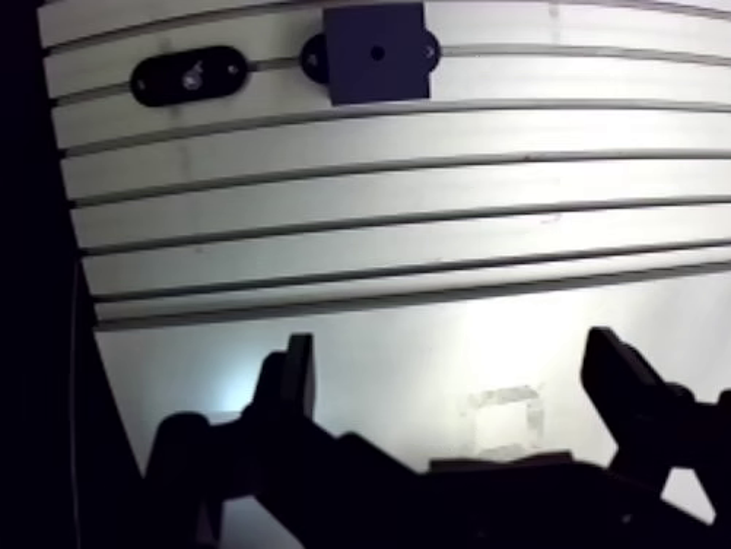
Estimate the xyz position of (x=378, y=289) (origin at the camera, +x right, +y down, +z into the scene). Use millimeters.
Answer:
(12, 15, 532)

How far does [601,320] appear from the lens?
549 millimetres

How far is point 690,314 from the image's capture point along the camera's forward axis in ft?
1.81

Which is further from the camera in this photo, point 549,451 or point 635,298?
point 549,451

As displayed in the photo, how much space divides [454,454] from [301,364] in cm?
50.1

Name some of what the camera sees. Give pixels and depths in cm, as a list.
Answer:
- bolt [190,76]: 39.7 cm

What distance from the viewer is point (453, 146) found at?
19.16 inches

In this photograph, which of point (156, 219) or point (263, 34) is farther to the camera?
point (156, 219)

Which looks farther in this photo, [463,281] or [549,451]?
[549,451]

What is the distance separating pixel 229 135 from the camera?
18.53 inches

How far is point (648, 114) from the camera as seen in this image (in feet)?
1.58

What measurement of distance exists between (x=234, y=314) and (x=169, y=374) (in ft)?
0.32

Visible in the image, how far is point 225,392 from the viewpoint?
0.55m

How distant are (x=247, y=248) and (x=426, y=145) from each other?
18.8 centimetres

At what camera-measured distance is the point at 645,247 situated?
1.760 feet

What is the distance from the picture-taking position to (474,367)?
0.56 metres

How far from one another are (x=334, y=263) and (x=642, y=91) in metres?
0.34

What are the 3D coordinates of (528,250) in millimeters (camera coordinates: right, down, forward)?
(158, -23, 526)
